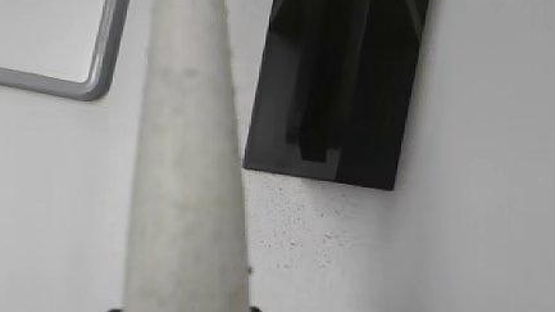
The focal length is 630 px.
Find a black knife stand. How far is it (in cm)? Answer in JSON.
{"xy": [342, 58], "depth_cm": 21.1}
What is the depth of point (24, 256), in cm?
36.2
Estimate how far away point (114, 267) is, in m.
0.350
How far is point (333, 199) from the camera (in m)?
0.328
